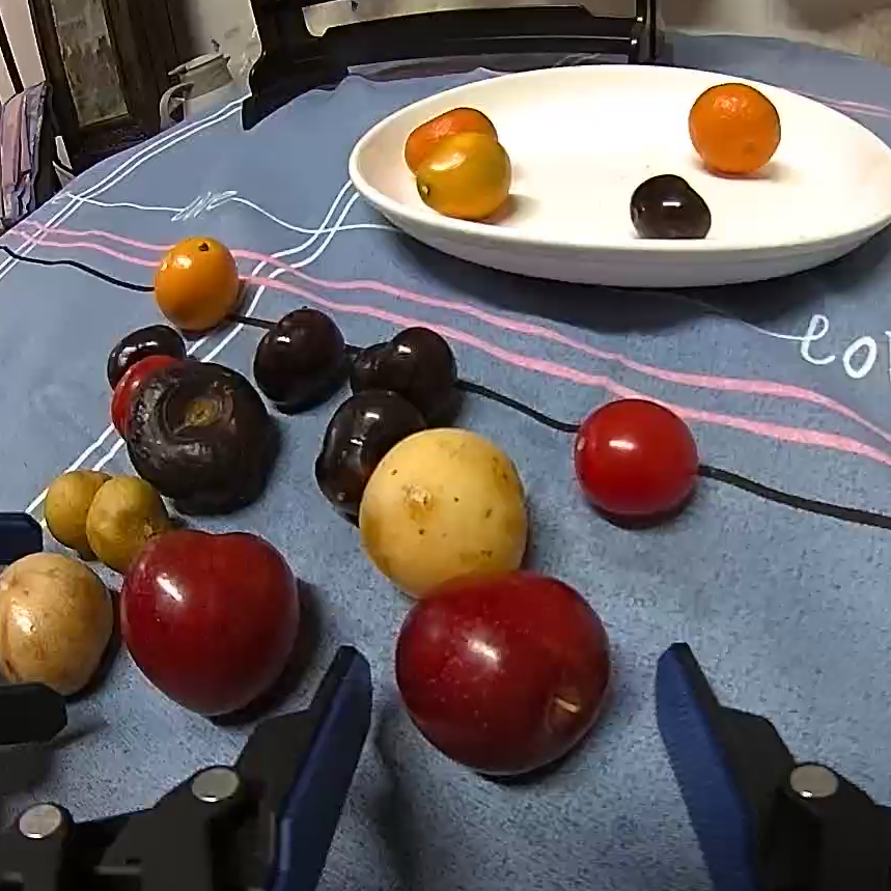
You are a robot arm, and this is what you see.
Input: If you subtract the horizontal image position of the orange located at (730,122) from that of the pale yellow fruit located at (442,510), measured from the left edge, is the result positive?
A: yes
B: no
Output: B
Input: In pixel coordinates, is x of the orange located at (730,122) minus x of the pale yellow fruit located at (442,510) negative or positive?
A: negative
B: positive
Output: B
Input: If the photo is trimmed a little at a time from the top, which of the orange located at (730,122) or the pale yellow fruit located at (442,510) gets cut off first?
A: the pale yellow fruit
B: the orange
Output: B
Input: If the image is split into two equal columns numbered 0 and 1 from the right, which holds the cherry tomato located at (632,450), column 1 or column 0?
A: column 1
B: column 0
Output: B
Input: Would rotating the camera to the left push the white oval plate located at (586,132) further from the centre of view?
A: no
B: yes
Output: B
